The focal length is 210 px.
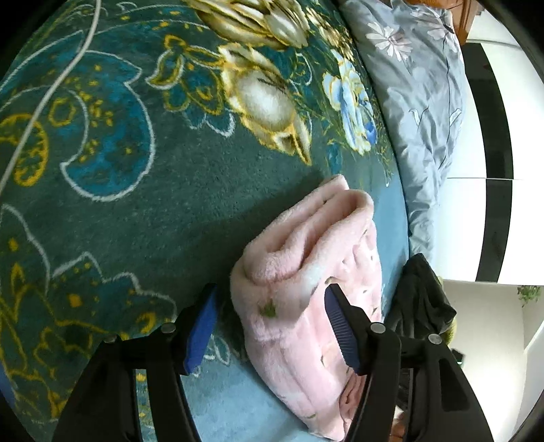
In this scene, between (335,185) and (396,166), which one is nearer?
(335,185)

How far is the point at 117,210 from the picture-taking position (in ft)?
0.264

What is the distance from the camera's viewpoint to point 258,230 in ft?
0.476

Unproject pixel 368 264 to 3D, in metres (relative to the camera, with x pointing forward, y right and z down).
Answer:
(0.205, 0.105, 0.033)

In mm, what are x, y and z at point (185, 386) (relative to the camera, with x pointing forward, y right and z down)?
(99, -55, 99)

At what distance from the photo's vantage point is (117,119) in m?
0.074

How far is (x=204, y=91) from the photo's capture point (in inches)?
4.31

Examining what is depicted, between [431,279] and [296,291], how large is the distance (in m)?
0.507

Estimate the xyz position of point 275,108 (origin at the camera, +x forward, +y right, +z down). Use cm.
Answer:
(15.6, 0.4, -10.7)

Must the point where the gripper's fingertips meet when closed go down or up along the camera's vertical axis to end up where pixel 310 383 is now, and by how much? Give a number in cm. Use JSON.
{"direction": "down", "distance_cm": 8.4}

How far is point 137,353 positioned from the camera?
61 millimetres

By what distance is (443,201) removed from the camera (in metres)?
1.210

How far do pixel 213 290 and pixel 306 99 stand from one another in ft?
0.664

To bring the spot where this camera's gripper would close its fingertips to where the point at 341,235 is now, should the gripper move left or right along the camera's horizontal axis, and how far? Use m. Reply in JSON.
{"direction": "right", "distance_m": 0.047}

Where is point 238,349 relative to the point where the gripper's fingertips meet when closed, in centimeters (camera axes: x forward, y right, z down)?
(0.0, -2.3, 4.8)

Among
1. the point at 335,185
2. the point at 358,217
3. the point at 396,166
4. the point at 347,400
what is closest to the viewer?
the point at 358,217

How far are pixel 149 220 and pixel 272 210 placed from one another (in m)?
0.088

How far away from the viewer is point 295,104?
17.5 centimetres

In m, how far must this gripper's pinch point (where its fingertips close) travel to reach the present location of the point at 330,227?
0.054

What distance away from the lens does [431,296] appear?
1.249 ft

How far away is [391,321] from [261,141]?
50.2cm

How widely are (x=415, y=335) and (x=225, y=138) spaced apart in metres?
0.600

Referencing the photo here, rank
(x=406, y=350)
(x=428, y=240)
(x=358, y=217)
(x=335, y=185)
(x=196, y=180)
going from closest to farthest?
1. (x=406, y=350)
2. (x=196, y=180)
3. (x=358, y=217)
4. (x=335, y=185)
5. (x=428, y=240)

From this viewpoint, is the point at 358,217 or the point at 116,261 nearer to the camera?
the point at 116,261

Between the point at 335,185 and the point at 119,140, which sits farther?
the point at 335,185

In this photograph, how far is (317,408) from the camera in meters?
0.160

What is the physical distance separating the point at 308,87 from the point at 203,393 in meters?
0.299
